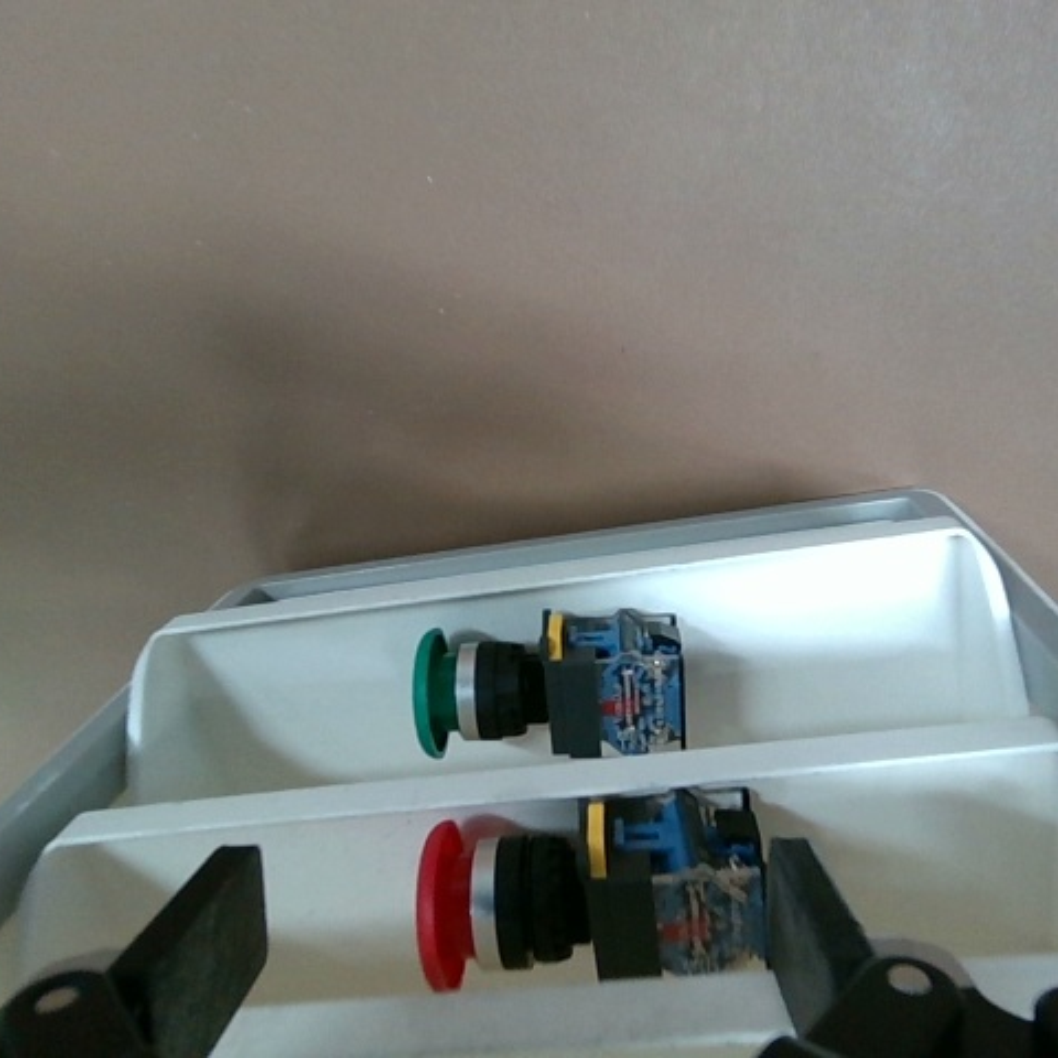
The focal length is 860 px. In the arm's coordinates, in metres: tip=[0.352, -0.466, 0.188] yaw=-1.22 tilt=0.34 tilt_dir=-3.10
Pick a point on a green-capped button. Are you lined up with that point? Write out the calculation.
Green-capped button: at (534, 686)
Going straight down, the gripper lands at: (564, 651)
Gap right in the image ≈ -0.009 m
Gap up in the image ≈ -0.013 m
Image right, in the arm's axes = (cos(yaw), sin(yaw)) = (cos(-1.22), sin(-1.22)) = (0.344, -0.939)
Image up, in the arm's axes = (-sin(yaw), cos(yaw)) = (0.939, 0.344)
Move = gap right × image right + gap up × image up = -0.009 × (0.344, -0.939) + (-0.013) × (0.939, 0.344) = (-0.015, 0.004) m
Target = tip + move = (0.352, -0.466) + (-0.015, 0.004) = (0.337, -0.462) m
Distance to move = √((-0.015)² + 0.004²) = 0.016 m
Lined up (within 0.02 m)? 0.016 < 0.02, so yes
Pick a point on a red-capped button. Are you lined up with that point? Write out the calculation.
Red-capped button: at (567, 895)
Going straight down, the gripper lands at: (564, 651)
Gap right in the image ≈ 0.008 m
Gap up in the image ≈ -0.021 m
Image right, in the arm's axes = (cos(yaw), sin(yaw)) = (cos(-1.22), sin(-1.22)) = (0.344, -0.939)
Image up, in the arm's axes = (-sin(yaw), cos(yaw)) = (0.939, 0.344)
Move = gap right × image right + gap up × image up = 0.008 × (0.344, -0.939) + (-0.021) × (0.939, 0.344) = (-0.017, -0.015) m
Target = tip + move = (0.352, -0.466) + (-0.017, -0.015) = (0.335, -0.481) m
Distance to move = √((-0.017)² + (-0.015)²) = 0.023 m
Lined up (within 0.02 m)? 0.023 ≥ 0.02, so no
